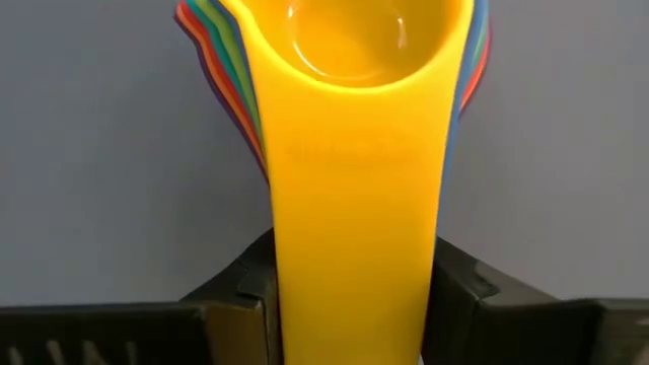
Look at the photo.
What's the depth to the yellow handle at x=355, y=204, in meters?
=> 0.073
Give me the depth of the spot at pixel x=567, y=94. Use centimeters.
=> 17.2
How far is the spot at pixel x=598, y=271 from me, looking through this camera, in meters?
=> 0.171
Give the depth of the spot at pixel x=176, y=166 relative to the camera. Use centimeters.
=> 16.3
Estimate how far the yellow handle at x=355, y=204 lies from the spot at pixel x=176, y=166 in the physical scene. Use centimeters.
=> 12.0
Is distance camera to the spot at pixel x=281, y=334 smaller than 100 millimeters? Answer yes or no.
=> yes
